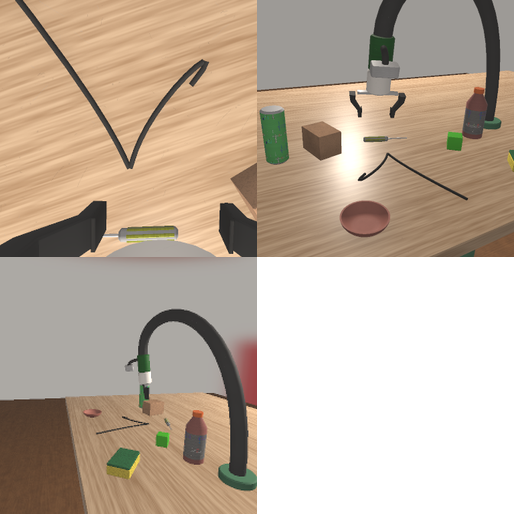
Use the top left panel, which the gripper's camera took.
Q1. camera to the screwdriver at (146, 233) distance pls
I need it in cm.
A1. approximately 24.5 centimeters

Q2. How far is point (120, 38) from me, looking through this camera in cm?
A2. approximately 21.8 centimeters

Q3. Compute the norm of the vector from the screwdriver at (146, 233) to point (119, 89). I need it in cm.
A3. approximately 16.9 centimeters

Q4. Quick one: depth of point (119, 89) in cm?
A4. approximately 22.9 centimeters

Q5. If I'm looking through this camera, how far away is point (57, 167) in cm?
A5. approximately 25.8 centimeters

Q6. From point (120, 38), how far is point (210, 251) in cm?
A6. approximately 28.0 centimeters

Q7. Guess how far point (183, 160) is from the lens. I need it in cm.
A7. approximately 23.5 centimeters

